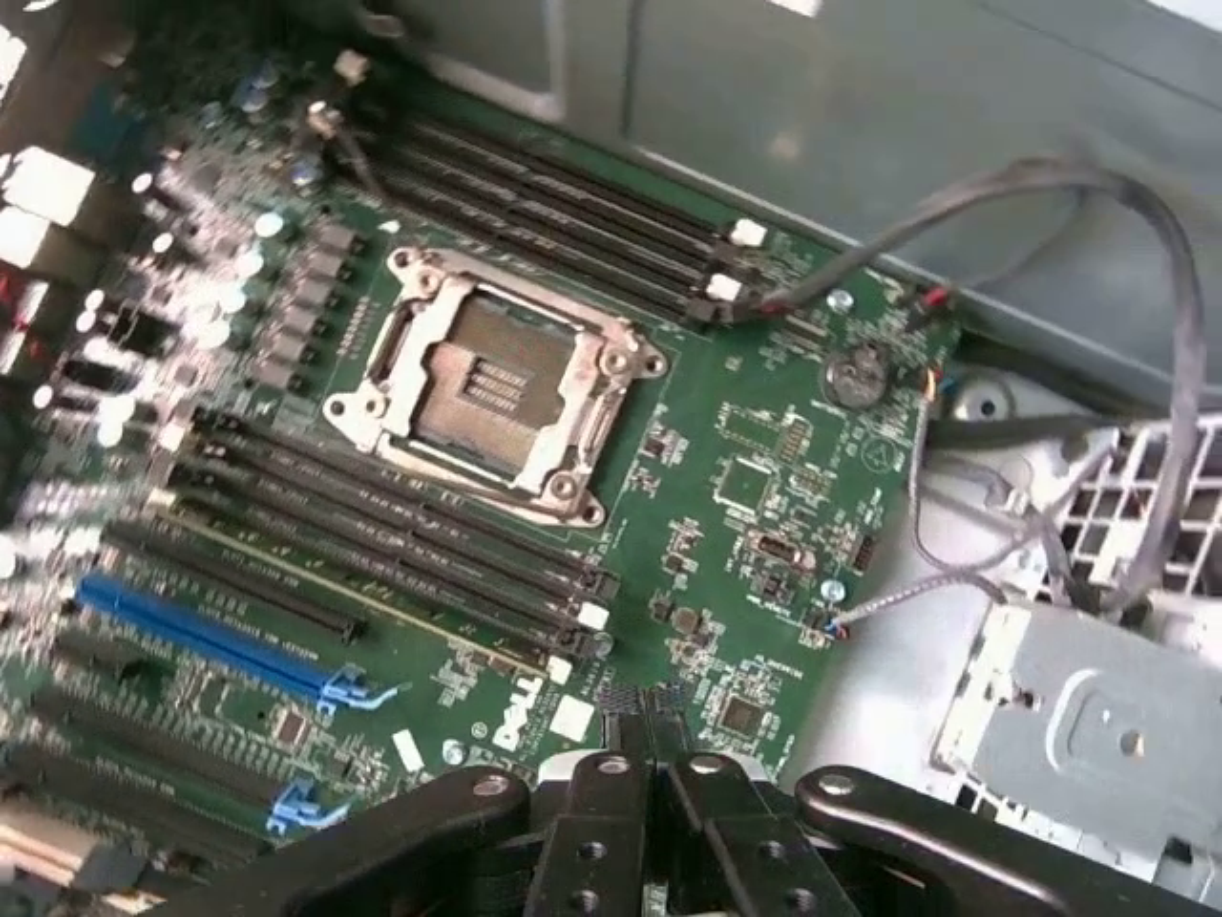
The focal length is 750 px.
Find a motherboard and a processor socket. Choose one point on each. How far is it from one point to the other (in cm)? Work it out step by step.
Motherboard: at (409, 447), depth ~ 25.8 cm
Processor socket: at (489, 392), depth ~ 25.8 cm
Difference across the image ~ 3.3 cm
Depth difference = 25.8 - 25.8 = 0.0 cm
Straight-line distance = sqrt(difference across the image**2 + depth difference**2) = sqrt(3.3**2 + 0.0**2) = 3.3 cm
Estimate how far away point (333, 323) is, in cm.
26.0
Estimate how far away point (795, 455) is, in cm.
26.2
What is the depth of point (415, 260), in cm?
26.0
